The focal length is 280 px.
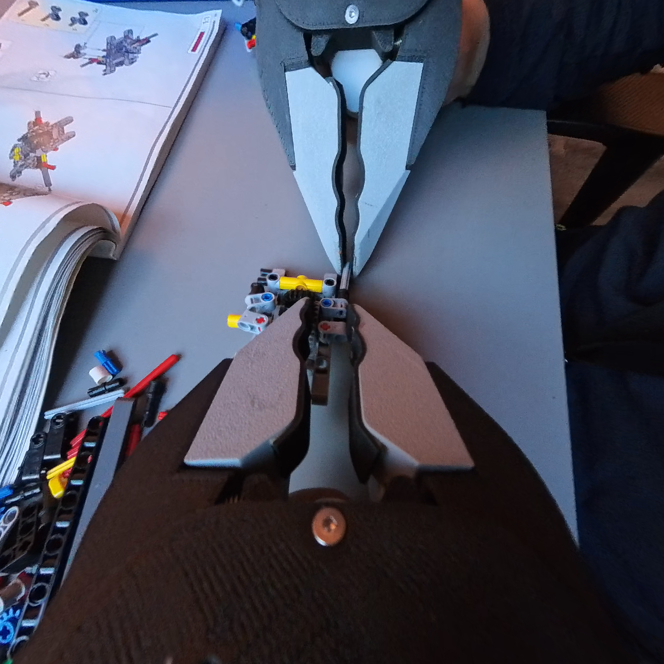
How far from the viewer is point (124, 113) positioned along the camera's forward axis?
0.220 metres

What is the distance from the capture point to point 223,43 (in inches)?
10.28

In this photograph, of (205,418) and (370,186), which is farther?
(370,186)

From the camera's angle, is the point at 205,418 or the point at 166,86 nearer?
the point at 205,418

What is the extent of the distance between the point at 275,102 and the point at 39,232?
0.136 metres

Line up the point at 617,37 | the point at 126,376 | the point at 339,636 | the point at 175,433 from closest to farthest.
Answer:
1. the point at 339,636
2. the point at 175,433
3. the point at 126,376
4. the point at 617,37

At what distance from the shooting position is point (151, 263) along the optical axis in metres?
0.182

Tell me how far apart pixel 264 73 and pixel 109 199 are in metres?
0.139

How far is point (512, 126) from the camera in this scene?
0.234 metres

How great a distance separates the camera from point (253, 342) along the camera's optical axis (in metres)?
0.104

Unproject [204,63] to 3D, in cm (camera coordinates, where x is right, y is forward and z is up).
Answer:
(-11.2, 24.4, 23.6)

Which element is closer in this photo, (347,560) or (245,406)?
(347,560)

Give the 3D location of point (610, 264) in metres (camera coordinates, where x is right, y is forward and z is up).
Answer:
(0.178, 0.178, 0.043)

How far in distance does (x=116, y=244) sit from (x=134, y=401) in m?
0.105

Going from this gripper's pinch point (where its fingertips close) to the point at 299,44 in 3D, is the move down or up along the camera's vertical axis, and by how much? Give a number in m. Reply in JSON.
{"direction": "up", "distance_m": 0.115}

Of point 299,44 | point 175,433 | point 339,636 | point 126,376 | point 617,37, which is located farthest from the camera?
point 617,37

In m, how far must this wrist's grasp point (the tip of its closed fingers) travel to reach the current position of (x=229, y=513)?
0.113

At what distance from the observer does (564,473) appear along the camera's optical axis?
0.477 feet

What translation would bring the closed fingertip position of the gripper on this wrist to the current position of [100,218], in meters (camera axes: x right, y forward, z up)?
(-0.142, 0.019, 0.055)

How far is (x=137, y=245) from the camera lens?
0.609ft

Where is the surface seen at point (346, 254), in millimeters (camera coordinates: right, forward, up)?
(10, 187, 52)

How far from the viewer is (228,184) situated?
8.09 inches

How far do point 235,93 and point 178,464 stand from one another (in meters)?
0.296

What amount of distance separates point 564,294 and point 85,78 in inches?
16.48

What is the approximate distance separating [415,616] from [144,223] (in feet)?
0.778

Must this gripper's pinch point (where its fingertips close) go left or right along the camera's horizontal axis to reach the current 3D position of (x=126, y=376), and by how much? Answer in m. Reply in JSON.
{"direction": "left", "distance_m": 0.115}

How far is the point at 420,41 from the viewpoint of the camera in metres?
0.119
